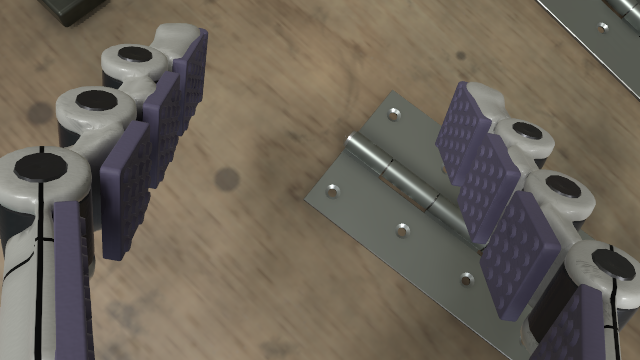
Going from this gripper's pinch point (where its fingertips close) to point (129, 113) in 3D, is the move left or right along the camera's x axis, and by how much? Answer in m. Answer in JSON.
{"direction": "left", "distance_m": 0.040}

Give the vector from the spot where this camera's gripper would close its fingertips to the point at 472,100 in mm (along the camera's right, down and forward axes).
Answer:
(40, -4, 0)

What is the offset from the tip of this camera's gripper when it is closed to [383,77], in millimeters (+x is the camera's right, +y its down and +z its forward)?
(29, -33, 121)

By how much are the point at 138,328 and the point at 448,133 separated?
5.86 inches

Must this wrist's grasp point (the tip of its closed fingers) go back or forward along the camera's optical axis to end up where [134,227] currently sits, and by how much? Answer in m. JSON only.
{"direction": "back", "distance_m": 0.042}

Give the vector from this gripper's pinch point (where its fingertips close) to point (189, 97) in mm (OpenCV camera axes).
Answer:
(-36, -3, -9)

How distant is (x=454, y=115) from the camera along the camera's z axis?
157 mm

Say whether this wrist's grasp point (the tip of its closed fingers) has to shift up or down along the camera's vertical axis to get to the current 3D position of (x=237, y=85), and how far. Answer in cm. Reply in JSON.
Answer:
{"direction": "up", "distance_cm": 2.7}

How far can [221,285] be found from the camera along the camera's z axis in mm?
231

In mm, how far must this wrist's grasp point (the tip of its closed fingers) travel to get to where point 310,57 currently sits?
127

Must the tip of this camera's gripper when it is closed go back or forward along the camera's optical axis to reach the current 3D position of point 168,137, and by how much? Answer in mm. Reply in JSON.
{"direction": "back", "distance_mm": 23}

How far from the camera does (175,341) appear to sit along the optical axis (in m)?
0.222

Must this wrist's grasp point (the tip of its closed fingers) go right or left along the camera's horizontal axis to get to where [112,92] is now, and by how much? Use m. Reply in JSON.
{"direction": "left", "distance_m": 0.045}

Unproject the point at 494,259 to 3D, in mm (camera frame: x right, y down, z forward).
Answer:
(38, 17, 118)

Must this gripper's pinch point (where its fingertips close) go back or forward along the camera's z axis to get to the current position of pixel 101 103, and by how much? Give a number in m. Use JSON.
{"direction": "back", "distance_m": 0.043}

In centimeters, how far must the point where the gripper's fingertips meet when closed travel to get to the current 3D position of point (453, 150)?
3.8

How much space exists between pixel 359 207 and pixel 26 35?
0.175 metres

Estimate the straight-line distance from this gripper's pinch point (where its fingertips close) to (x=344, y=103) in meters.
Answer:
0.116

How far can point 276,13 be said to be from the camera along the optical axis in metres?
0.273

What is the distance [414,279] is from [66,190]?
18.0cm
